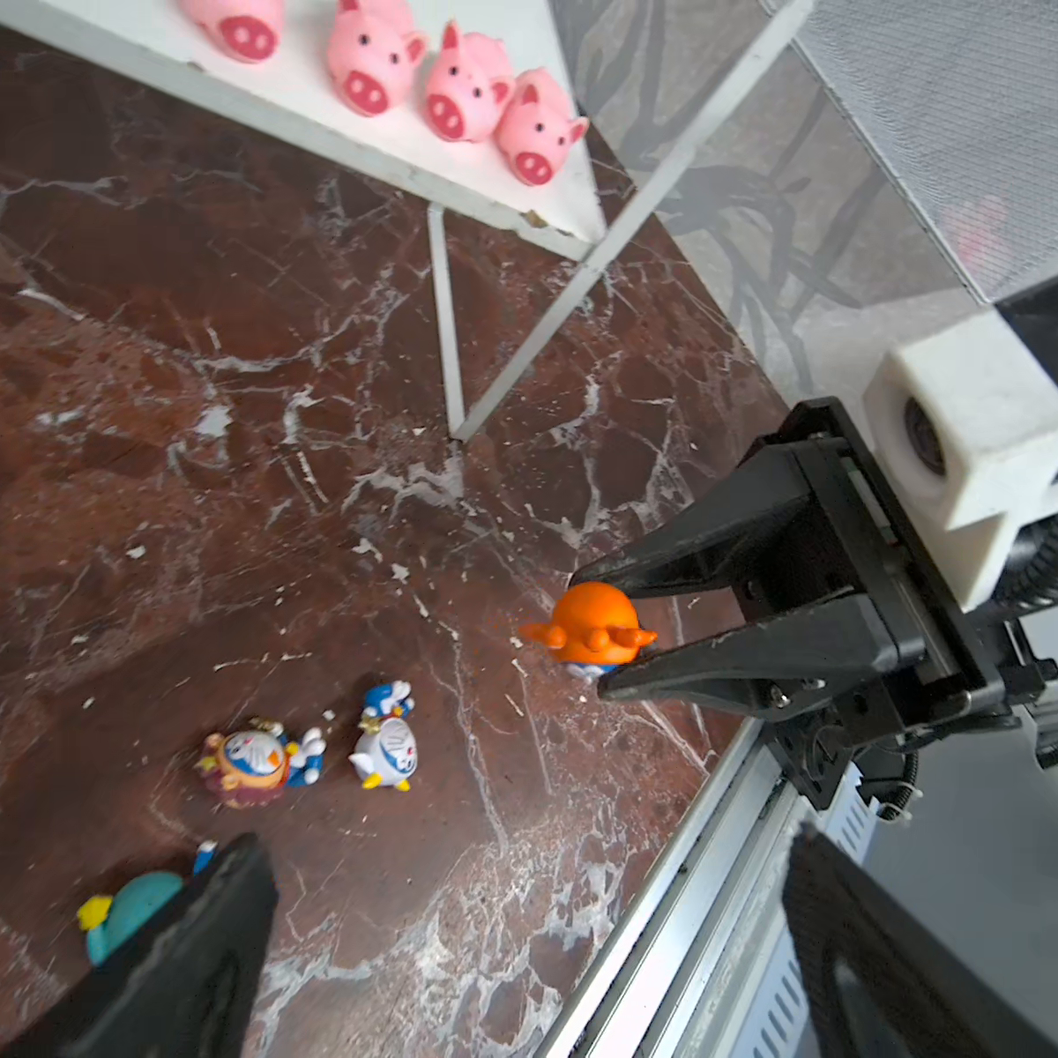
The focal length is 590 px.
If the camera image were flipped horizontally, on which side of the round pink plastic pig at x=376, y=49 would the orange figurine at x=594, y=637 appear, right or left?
left
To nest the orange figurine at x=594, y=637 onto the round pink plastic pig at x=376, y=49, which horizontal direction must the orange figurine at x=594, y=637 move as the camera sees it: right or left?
left
